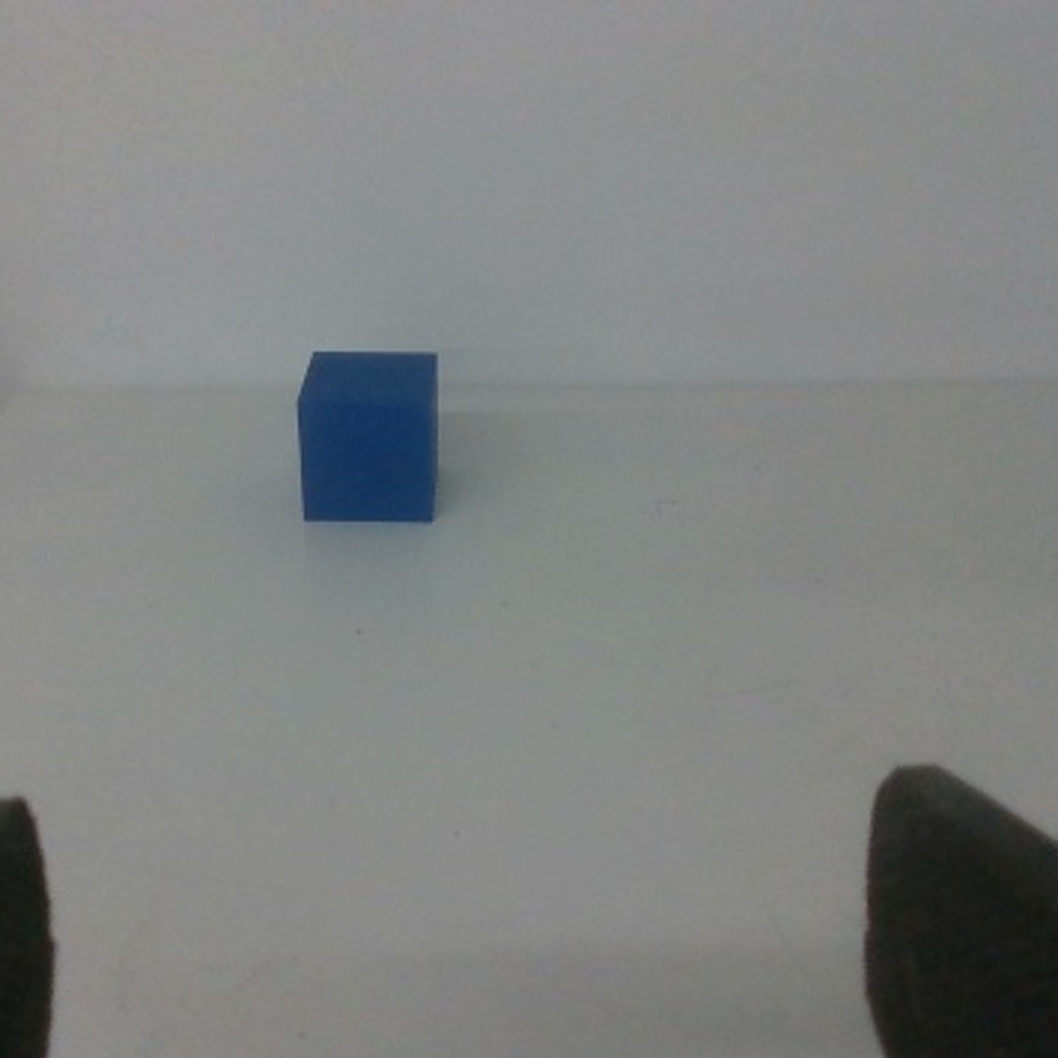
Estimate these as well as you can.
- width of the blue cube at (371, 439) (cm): 5.2
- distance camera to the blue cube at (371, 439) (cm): 51.2
